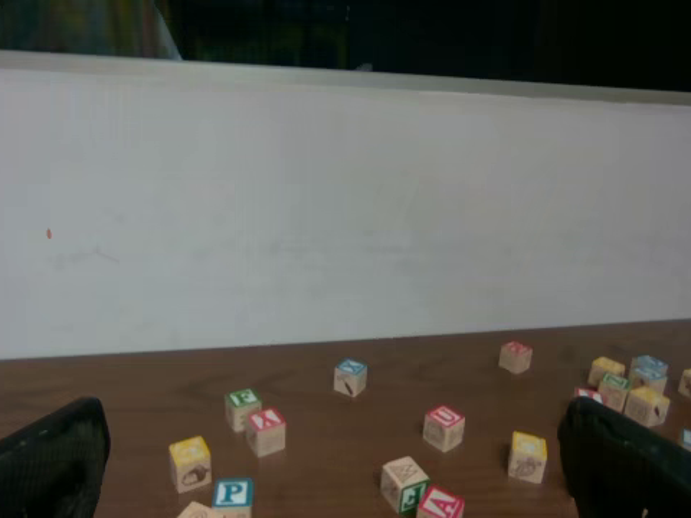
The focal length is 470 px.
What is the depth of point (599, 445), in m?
0.078
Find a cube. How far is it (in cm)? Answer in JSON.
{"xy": [190, 455], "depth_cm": 41.0}
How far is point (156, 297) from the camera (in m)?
0.622
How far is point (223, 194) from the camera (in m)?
0.603
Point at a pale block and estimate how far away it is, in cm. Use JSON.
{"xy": [267, 425], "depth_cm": 45.5}
